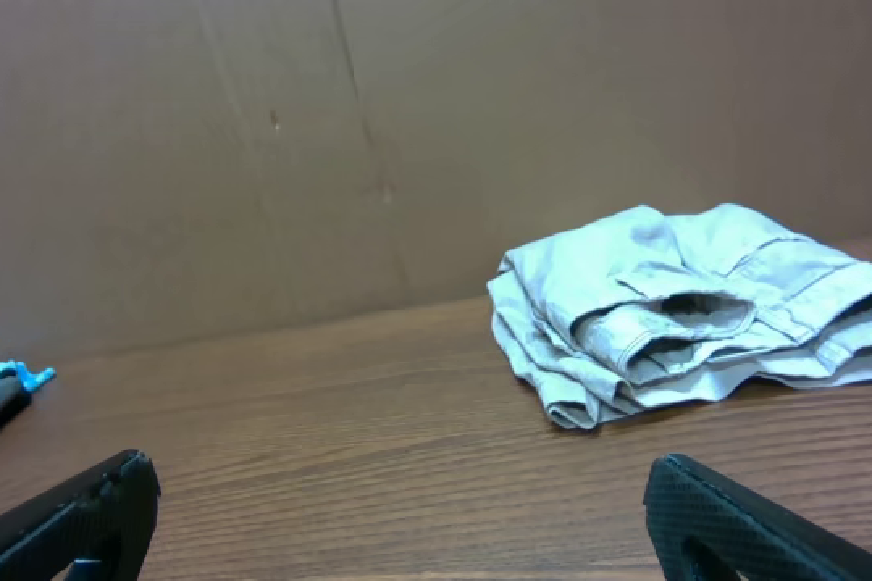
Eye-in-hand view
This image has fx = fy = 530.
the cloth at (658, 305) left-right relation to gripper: Right
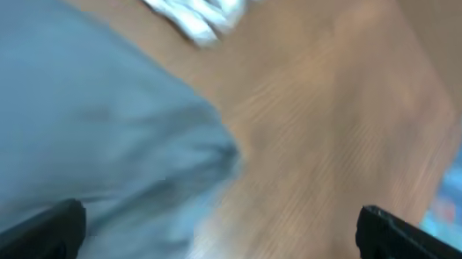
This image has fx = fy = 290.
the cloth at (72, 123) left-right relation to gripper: Left
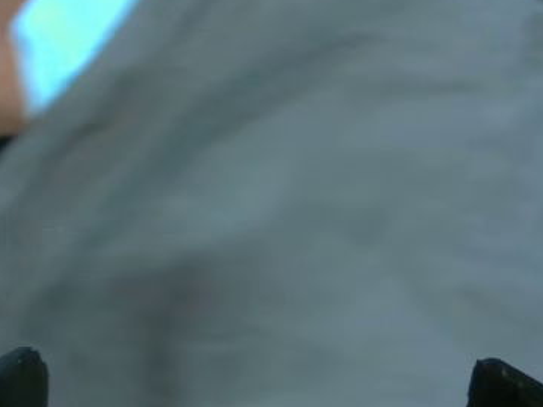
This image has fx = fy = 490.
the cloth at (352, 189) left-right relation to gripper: Right
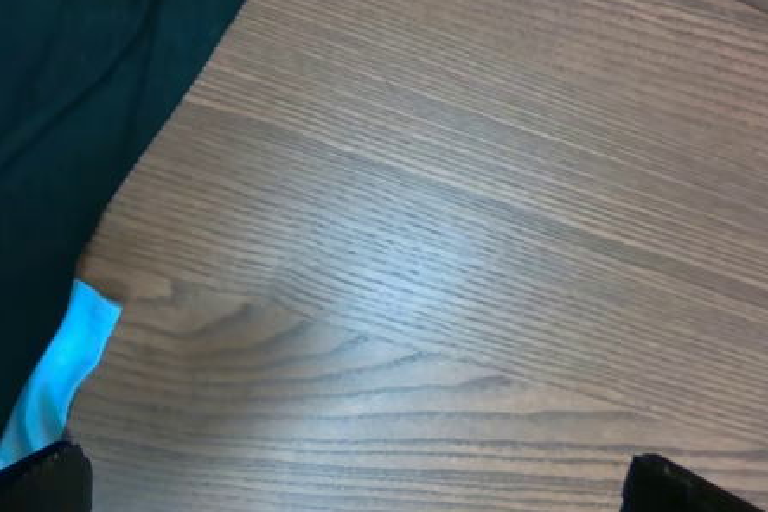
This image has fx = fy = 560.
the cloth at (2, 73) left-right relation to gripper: Left
